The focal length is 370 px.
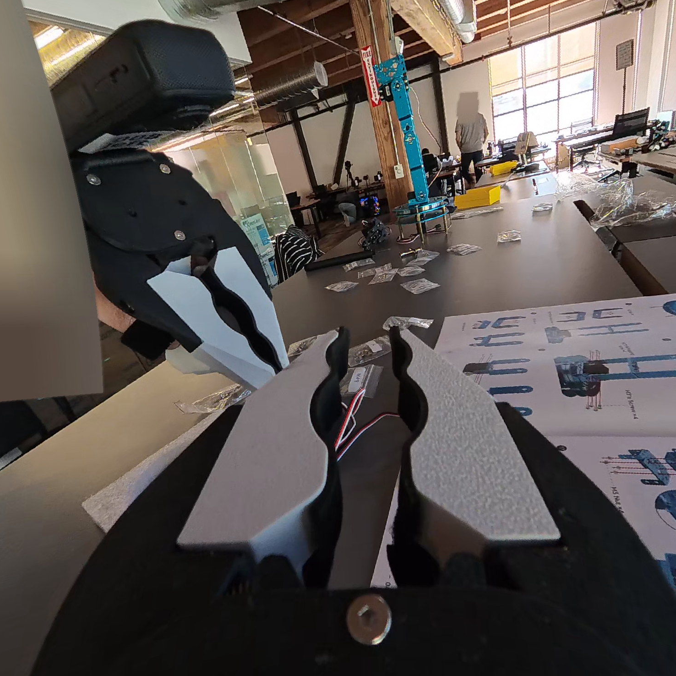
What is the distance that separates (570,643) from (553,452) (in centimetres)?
3.9

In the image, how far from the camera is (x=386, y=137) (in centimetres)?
379.0

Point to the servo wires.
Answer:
(348,422)

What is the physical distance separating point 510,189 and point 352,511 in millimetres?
3406

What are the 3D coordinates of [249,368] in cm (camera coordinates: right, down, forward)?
(-4.9, 1.9, 22.0)

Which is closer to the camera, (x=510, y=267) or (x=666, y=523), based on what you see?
(x=666, y=523)

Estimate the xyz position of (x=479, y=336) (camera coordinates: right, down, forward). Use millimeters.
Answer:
(144, 0, 356)

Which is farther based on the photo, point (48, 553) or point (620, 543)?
point (48, 553)

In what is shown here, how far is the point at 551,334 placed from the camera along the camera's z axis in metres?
0.32

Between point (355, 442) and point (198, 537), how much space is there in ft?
0.68

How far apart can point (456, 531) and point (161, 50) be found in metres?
0.18

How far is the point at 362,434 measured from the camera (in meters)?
0.27

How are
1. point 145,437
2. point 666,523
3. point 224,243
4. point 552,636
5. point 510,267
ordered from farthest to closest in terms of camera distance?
point 510,267 → point 145,437 → point 224,243 → point 666,523 → point 552,636

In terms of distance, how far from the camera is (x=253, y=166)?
4.14m

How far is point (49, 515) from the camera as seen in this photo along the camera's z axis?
0.29 meters

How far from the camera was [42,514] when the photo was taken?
29.8 cm

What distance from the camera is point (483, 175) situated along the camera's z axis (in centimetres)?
451.9

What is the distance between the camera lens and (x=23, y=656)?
7.58 inches
